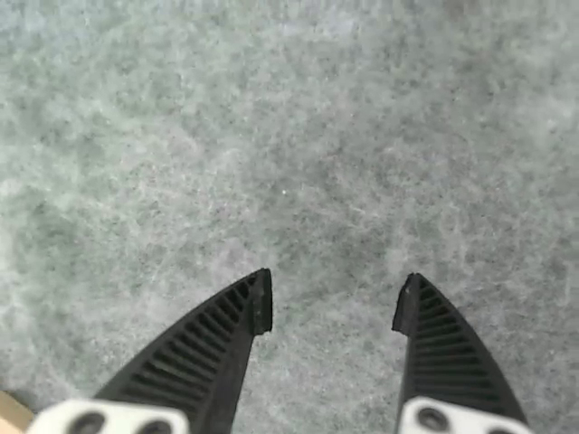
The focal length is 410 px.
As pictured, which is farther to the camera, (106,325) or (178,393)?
(106,325)

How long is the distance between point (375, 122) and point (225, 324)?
8.0cm

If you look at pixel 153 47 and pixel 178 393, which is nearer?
pixel 178 393

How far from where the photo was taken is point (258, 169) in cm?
14.0

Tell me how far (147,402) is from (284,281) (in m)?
0.069

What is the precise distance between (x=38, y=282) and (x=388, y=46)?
0.482 ft

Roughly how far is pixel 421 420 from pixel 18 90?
0.529 ft

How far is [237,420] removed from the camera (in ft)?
0.473

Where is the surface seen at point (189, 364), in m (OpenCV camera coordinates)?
(-0.024, 0.032, 0.088)

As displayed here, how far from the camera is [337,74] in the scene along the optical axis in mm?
137

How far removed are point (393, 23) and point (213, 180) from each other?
0.259 feet

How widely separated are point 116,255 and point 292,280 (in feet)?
0.206

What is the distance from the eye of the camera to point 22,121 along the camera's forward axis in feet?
0.472

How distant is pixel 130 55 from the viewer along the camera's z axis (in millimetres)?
140

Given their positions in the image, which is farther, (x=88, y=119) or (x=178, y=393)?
(x=88, y=119)

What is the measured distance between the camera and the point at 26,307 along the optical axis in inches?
5.79

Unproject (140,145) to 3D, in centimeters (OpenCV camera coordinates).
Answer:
(-5.5, -2.5, 14.2)

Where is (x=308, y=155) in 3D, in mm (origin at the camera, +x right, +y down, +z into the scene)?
(3, -21, 138)

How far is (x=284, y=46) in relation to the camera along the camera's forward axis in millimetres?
137

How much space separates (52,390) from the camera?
0.148 meters

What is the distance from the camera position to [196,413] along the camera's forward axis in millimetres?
77
